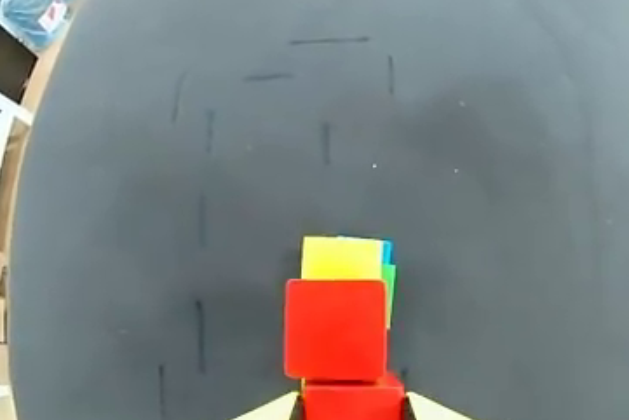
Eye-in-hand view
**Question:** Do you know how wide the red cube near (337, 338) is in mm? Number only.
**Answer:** 30

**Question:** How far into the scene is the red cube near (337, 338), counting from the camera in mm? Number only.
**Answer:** 103

